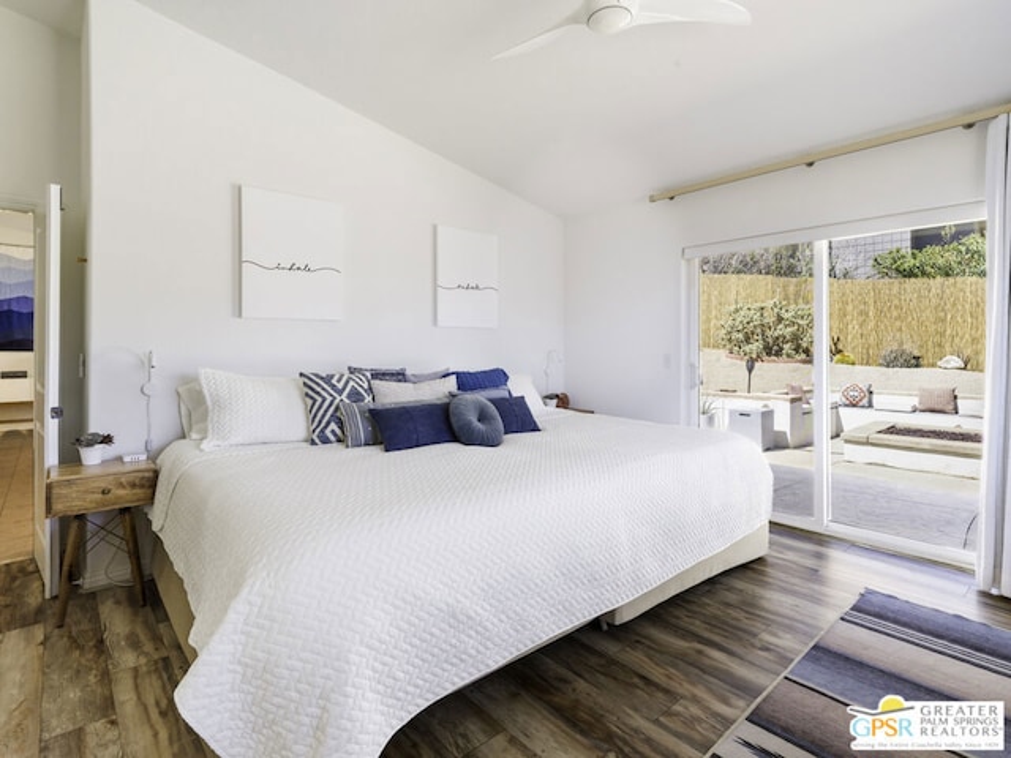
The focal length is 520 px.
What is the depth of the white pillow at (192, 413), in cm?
281.8
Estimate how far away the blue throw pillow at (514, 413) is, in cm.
297.7
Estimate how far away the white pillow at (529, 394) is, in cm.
375.0
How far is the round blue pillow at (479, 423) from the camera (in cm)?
262.3
